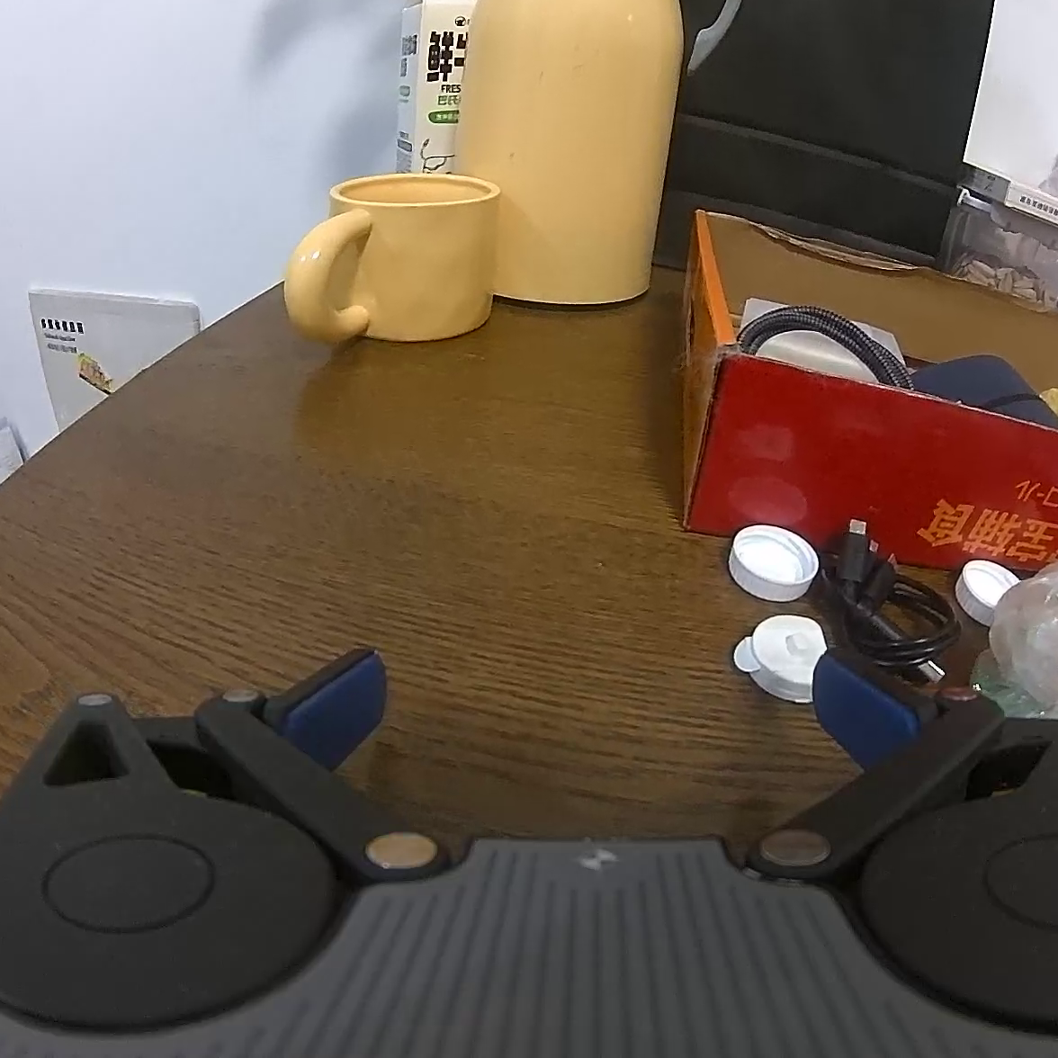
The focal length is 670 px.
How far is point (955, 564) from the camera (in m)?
0.23
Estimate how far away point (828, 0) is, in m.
0.39
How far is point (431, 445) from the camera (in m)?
0.26
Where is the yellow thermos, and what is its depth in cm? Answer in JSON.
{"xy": [569, 114], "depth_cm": 33.9}
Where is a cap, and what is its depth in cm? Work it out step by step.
Location: (772, 561)
Edges: (728, 550), (815, 577)
Size in pixels = sqrt((815 - 728)**2 + (577 - 550)**2) = 91 px
Physical size ~ 3.0 cm
Distance = focal length * physical size / size in pixels = 670 * 3.0 / 91 = 22.1 cm
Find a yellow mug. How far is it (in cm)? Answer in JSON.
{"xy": [407, 258], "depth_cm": 31.3}
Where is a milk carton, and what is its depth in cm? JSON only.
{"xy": [430, 69], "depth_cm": 40.0}
